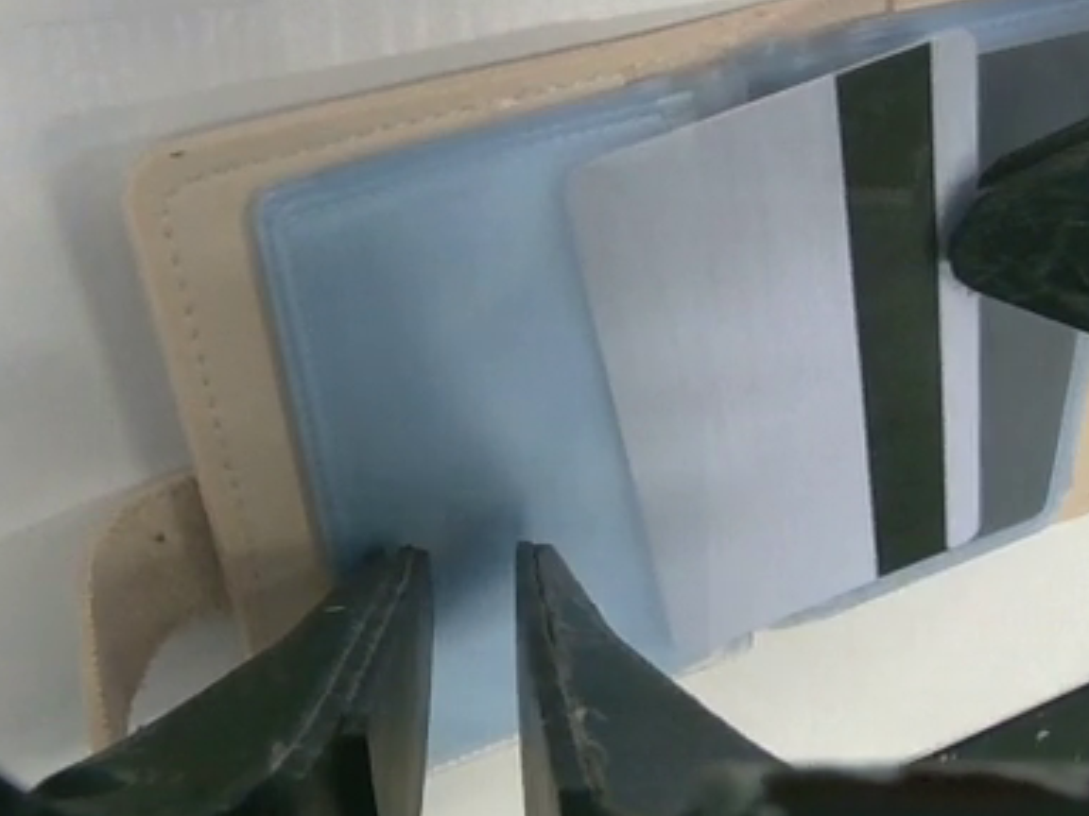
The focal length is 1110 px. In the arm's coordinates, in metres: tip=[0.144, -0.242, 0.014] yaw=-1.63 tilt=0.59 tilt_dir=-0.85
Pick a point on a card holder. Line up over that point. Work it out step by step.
Card holder: at (267, 434)
Spot straight below the gripper: (462, 545)
Gap right in the picture: about -0.024 m
Gap up in the picture: about 0.023 m
Picture right, in the arm's axes = (cos(yaw), sin(yaw)) = (cos(-1.63), sin(-1.63)) = (-0.059, -0.998)
Picture up, in the arm's axes = (-sin(yaw), cos(yaw)) = (0.998, -0.059)
Move = gap right * picture right + gap up * picture up = -0.024 * (-0.059, -0.998) + 0.023 * (0.998, -0.059) = (0.024, 0.023) m
Target = tip + move = (0.144, -0.242) + (0.024, 0.023) = (0.168, -0.219) m
Distance to move = sqrt(0.024^2 + 0.023^2) = 0.033 m
Already lined up (within 0.02 m)? 0.033 >= 0.02, so no
